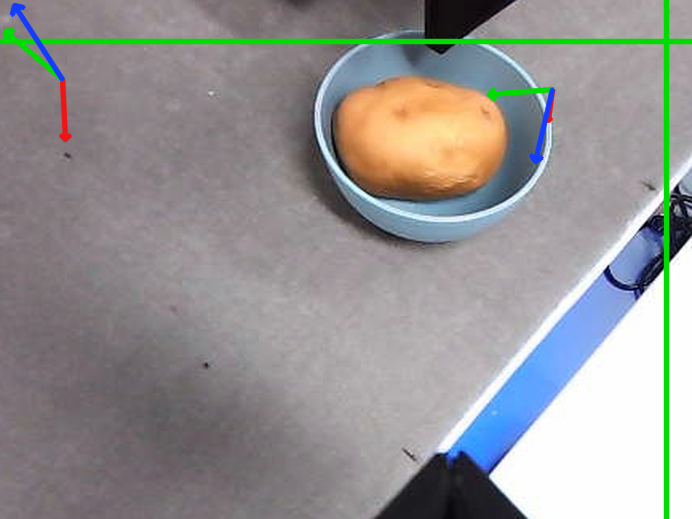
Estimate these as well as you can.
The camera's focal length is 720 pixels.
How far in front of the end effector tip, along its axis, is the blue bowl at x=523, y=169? Around 281 mm forward.
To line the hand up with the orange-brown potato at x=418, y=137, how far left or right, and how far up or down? 17 mm left and 33 mm up, then it's aligned.
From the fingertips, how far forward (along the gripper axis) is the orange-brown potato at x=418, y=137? 277 mm ahead.
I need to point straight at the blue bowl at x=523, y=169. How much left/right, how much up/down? Roughly 38 mm right and 17 mm up.
